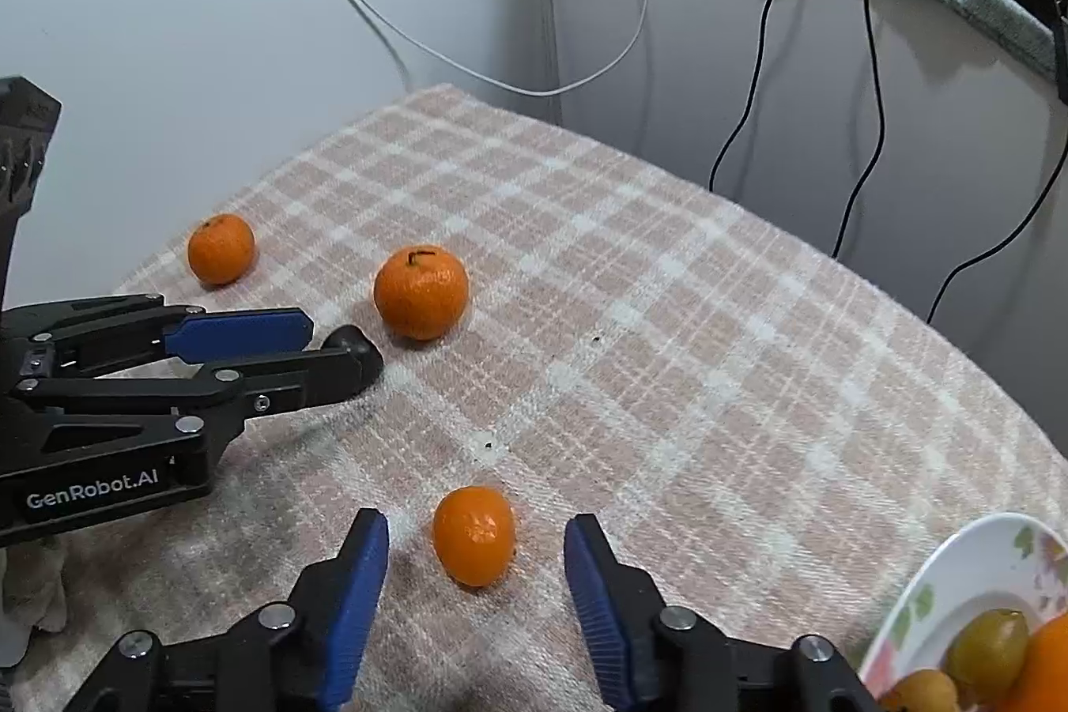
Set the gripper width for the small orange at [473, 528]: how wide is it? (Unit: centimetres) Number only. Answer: 2.3
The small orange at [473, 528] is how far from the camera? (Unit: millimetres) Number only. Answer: 130
